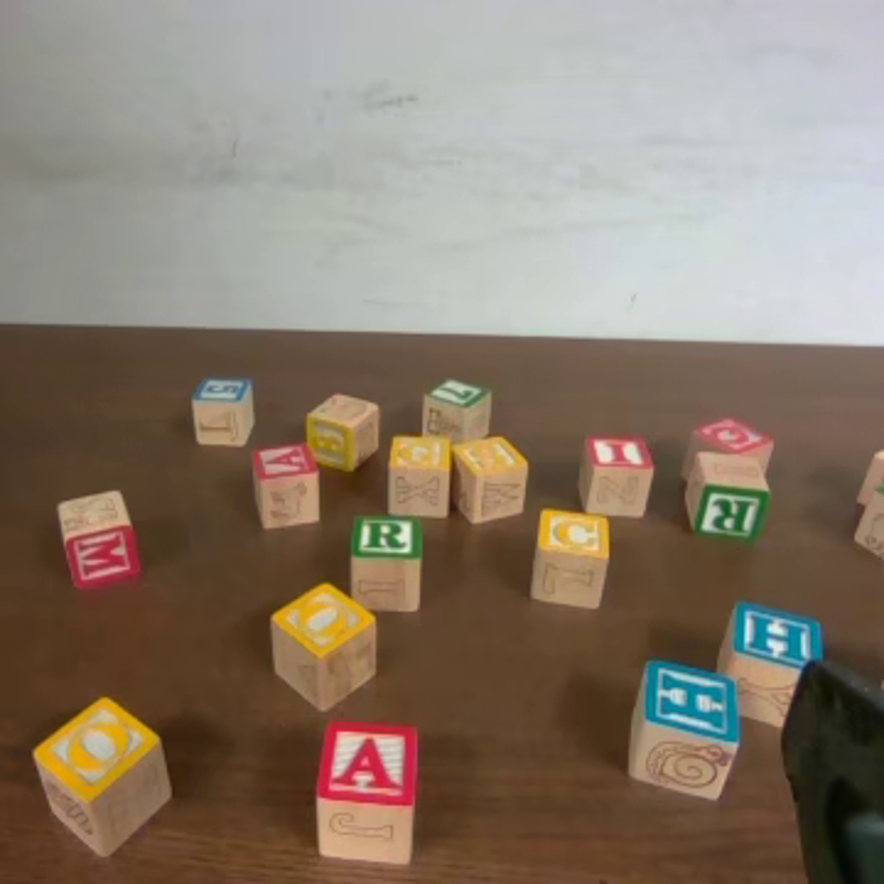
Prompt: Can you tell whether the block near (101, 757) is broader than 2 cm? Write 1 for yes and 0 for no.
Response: 1

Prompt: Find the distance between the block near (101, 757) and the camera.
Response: ~25.5 cm

